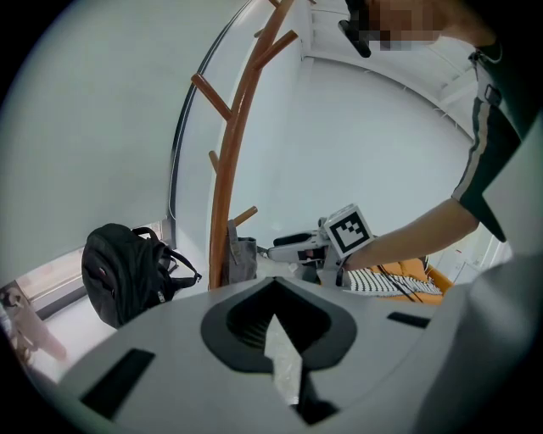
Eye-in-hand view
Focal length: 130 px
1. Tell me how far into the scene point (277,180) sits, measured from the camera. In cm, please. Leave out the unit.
139.2
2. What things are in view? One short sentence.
There is a black backpack, a wooden coat stand, a grey bag-like item hanging from it, a person holding a gripper with a square marker, and some orange and striped fabric.
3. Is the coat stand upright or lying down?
Upright
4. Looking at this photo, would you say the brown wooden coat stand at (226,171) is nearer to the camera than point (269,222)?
yes
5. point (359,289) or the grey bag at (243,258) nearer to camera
grey bag at (243,258)
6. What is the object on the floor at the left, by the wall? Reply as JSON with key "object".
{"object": "black backpack"}
